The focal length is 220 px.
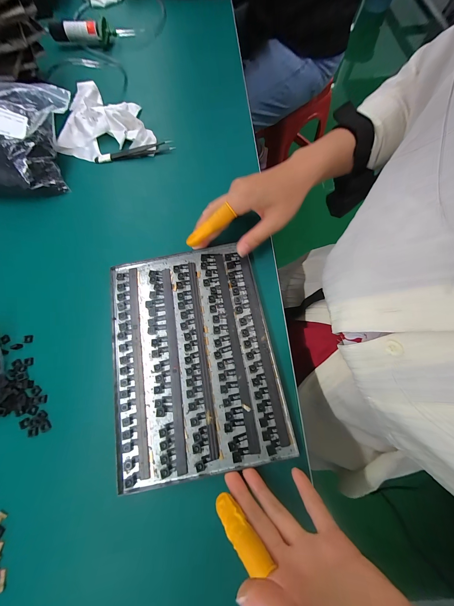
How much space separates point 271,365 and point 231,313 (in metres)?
0.07

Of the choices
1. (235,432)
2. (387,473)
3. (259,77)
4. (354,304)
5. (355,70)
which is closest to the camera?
(354,304)

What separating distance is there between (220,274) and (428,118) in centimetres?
22.1

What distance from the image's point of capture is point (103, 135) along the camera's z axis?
364mm

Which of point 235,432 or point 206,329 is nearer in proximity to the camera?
point 235,432

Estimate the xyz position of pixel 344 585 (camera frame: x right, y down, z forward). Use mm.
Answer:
(76, 183, 145)

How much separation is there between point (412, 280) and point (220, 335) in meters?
0.18

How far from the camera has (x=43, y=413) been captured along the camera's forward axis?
244mm

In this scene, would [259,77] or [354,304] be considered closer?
[354,304]

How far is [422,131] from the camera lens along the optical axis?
0.16 meters

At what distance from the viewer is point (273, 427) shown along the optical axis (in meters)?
0.23

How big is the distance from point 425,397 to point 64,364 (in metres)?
0.44

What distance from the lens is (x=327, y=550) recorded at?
162mm

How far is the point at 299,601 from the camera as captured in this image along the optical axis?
13.7 centimetres

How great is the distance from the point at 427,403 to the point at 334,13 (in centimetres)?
99.3

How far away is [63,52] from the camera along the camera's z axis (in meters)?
0.45

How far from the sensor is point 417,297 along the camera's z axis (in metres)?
0.15

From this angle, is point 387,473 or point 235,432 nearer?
point 235,432

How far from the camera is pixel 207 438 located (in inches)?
9.14

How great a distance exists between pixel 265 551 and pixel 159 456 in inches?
4.69

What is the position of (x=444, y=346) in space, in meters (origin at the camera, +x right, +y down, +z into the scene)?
(0.138, 0.028, 0.143)

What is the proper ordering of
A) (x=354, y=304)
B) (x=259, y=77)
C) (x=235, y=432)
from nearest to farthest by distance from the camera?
(x=354, y=304) < (x=235, y=432) < (x=259, y=77)

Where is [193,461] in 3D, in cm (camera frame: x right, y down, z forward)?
(-3.4, 15.9, 22.6)
